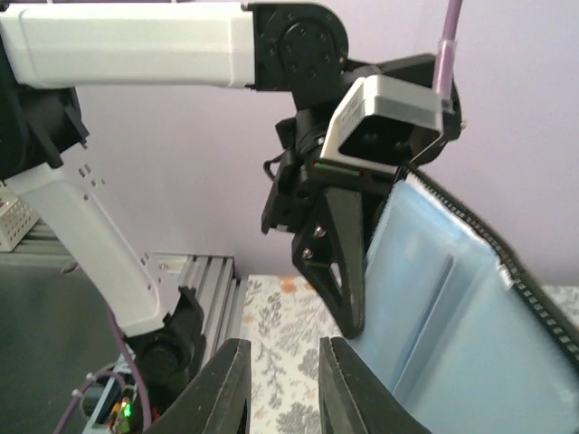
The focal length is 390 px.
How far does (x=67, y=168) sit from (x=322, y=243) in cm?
23.3

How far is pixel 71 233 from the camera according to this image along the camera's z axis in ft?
1.14

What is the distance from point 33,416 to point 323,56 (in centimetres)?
52.6

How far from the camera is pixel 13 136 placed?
11.28 inches

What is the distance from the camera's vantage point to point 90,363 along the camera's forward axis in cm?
53.3

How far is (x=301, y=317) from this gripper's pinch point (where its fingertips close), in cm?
55.7

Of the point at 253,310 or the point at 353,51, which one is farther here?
the point at 253,310

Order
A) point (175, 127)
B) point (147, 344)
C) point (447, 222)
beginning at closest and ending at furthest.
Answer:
1. point (447, 222)
2. point (147, 344)
3. point (175, 127)

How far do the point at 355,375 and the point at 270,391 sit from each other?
48.9 centimetres

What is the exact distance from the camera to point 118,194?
705 millimetres

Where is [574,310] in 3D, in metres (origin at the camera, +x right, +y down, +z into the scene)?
(0.495, 0.163, 0.677)

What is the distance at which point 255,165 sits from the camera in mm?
672

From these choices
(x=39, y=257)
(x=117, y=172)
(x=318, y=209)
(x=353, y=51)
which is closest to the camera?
(x=318, y=209)

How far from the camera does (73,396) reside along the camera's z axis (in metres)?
0.48

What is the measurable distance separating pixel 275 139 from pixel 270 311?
0.940ft

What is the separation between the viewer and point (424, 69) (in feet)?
0.89

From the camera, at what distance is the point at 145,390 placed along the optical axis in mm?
434

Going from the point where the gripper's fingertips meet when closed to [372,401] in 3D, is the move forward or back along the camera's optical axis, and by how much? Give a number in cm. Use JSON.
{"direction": "back", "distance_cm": 3.4}

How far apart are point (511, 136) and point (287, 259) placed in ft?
1.46

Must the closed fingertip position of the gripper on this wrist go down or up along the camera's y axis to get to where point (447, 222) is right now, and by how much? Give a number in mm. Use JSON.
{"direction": "up", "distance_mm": 32}

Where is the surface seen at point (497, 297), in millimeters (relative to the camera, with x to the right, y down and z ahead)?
(66, 26, 124)

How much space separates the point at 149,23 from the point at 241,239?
51.6 cm

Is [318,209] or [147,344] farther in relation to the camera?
[147,344]

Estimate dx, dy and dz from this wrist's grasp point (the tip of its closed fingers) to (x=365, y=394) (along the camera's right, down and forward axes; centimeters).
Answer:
(1.2, -0.6, -3.2)

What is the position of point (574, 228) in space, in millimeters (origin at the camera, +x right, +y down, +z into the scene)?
(526, 21, 720)

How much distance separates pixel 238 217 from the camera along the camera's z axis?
0.72m

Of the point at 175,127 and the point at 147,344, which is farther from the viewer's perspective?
the point at 175,127
